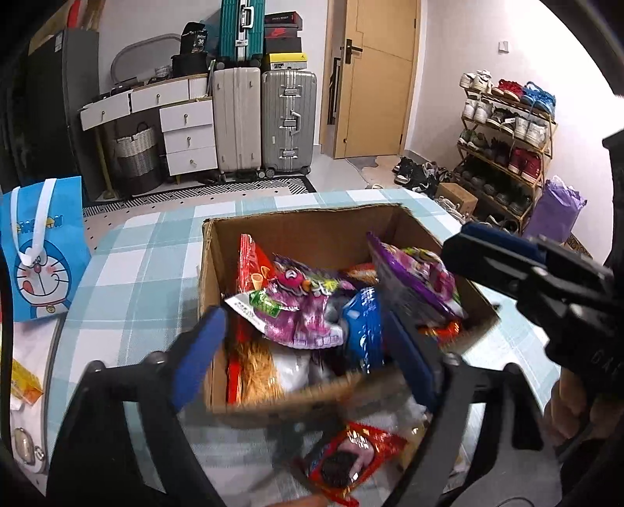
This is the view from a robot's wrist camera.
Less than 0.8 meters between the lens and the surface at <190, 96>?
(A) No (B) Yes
(A) No
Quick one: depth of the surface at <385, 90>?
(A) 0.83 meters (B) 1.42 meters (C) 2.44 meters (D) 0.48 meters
(C) 2.44 meters
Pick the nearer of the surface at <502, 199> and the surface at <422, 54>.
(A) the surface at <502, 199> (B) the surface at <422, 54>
(A) the surface at <502, 199>
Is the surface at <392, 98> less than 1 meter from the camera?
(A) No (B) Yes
(A) No
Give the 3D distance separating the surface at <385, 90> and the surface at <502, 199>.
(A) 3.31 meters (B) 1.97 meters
(B) 1.97 meters
